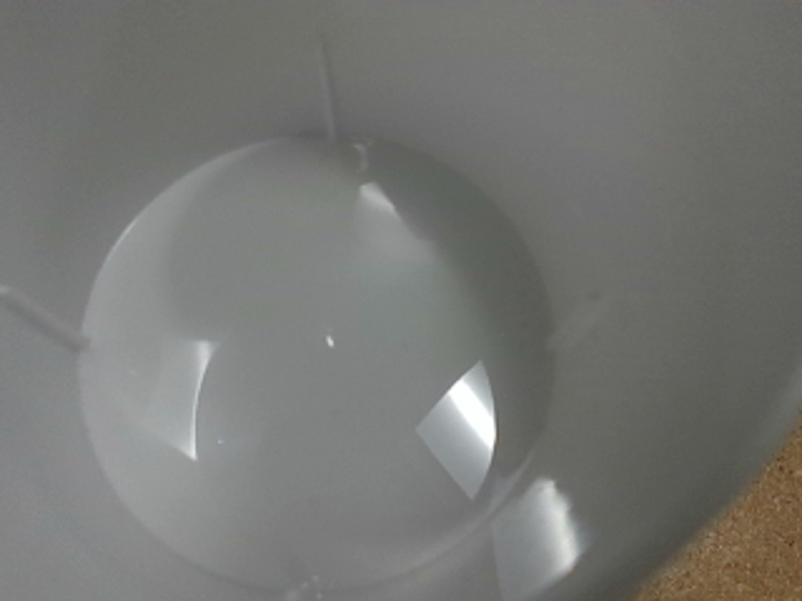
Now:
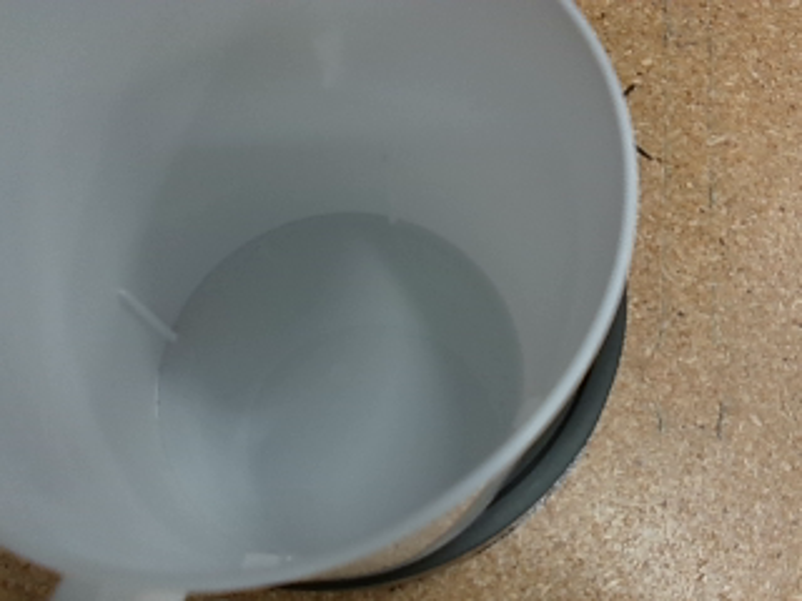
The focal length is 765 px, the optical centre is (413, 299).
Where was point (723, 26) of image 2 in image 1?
out of view
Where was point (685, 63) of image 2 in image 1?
out of view
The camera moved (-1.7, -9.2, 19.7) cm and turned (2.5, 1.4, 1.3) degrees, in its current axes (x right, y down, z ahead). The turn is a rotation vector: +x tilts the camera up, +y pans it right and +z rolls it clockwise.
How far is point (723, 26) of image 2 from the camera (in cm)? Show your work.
In image 1: out of view, so can't triangulate
Depth by eye ≈ 21.1 cm
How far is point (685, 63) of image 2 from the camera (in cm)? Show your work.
In image 1: out of view, so can't triangulate
Depth by eye ≈ 20.7 cm
